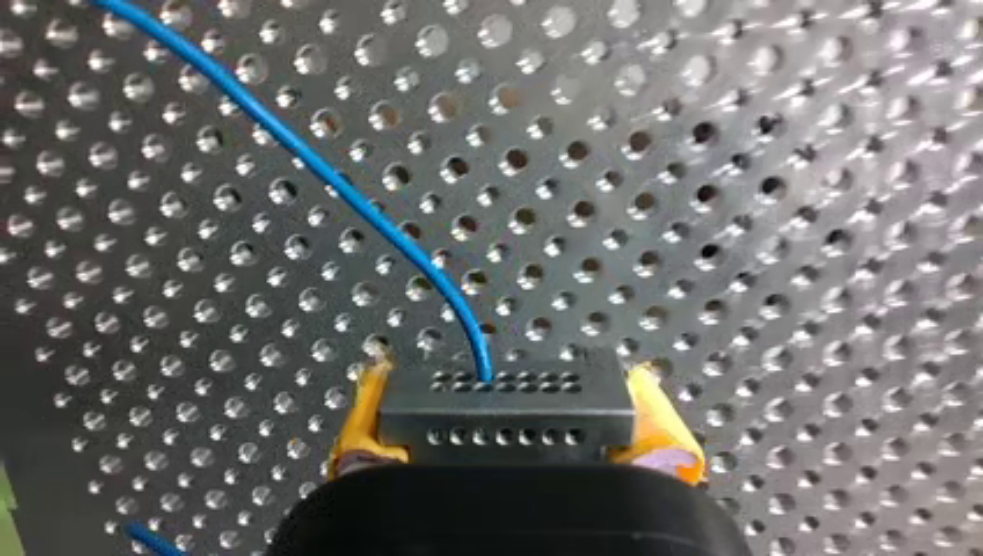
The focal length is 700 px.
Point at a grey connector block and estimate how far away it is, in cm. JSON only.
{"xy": [548, 415], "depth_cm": 11.1}
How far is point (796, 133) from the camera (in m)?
0.22
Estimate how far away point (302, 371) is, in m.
0.27
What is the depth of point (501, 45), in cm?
21.8
